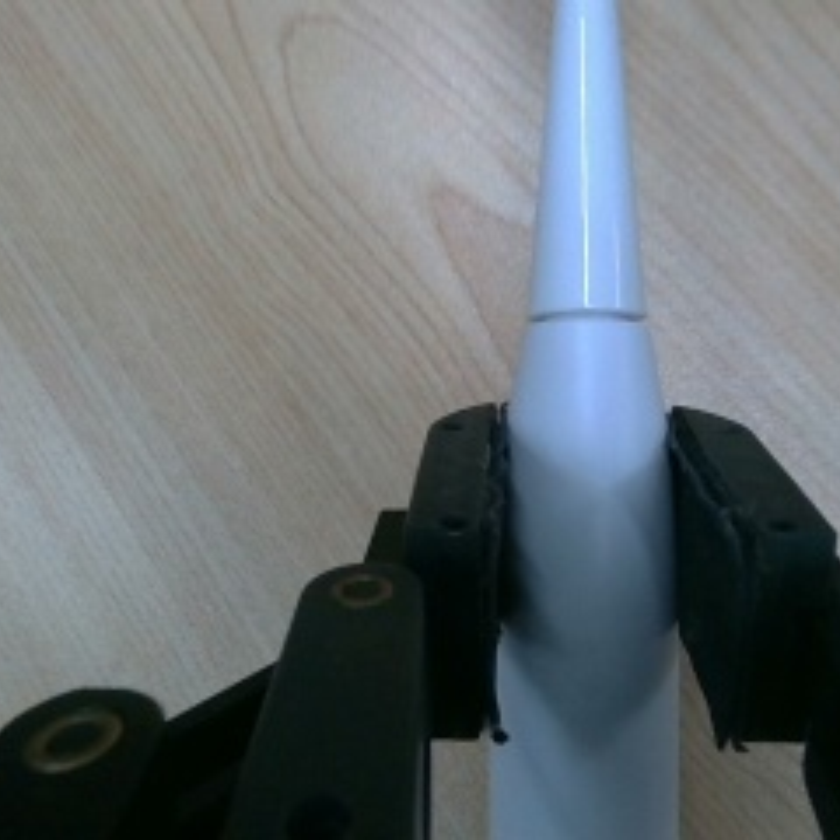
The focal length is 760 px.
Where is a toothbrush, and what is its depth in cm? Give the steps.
Position in the image: (586, 652)
Edge pixels: (509, 420), (663, 420)
Span in the image = 663 - 509 = 154 px
Actual span ≈ 1.9 cm
Depth = focal length * actual span / span in the image = 760 * 1.9 / 154 = 9.4 cm
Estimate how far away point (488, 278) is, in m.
0.127
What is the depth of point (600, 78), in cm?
9.3
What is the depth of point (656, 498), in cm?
9.1
